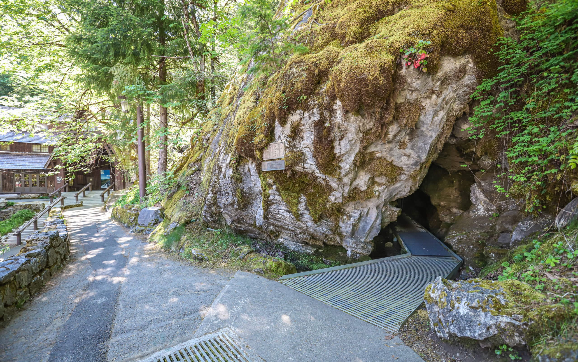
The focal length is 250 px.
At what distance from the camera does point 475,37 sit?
161 inches

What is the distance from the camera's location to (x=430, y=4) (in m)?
4.52

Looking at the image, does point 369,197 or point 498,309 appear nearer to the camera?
point 498,309

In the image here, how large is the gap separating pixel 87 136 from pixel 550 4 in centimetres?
1638

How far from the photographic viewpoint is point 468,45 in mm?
4113

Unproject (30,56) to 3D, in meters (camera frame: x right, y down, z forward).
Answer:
(-12.06, -5.79, 11.53)

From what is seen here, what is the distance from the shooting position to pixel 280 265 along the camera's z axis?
5324 mm

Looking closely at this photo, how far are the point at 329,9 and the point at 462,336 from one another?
708 centimetres

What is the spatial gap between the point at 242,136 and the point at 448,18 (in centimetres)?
486

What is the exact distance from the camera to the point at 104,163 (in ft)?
82.4

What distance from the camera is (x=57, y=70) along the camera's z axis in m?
11.8

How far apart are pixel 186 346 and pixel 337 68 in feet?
16.4

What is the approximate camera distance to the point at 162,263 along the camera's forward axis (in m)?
6.23

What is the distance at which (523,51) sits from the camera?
13.2 ft

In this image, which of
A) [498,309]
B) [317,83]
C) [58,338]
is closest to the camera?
[498,309]

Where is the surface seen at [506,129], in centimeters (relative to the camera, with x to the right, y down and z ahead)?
(388, -92, 440)

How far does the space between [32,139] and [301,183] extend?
26.3 metres

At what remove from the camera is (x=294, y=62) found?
19.1 ft

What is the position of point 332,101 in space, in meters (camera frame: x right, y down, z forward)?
(0.87, -1.58, 4.94)

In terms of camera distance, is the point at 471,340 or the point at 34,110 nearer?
the point at 471,340

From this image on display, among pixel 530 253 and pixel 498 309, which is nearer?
pixel 498 309

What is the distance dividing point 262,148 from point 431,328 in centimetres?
472

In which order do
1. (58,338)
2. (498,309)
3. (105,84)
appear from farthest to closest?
(105,84)
(58,338)
(498,309)
